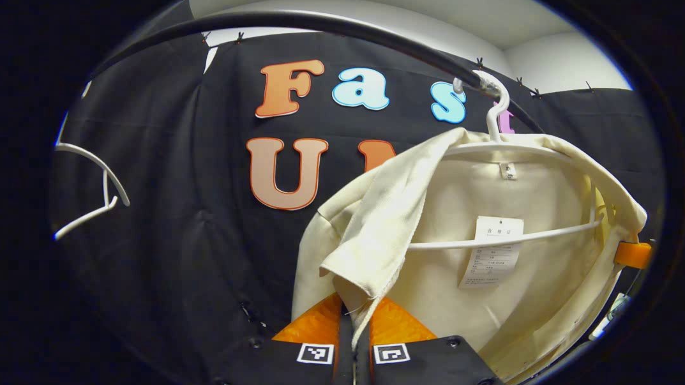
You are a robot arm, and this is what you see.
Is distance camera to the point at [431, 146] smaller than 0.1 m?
no
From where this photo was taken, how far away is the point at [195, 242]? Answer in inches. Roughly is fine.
The camera is 26 in from the point at [195, 242].
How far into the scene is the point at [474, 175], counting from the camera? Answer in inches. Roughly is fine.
Maybe 6 in.
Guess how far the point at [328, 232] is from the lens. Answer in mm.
Maybe 189 mm.
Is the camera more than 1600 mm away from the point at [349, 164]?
no
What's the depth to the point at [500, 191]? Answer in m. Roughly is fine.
Roughly 0.14 m.
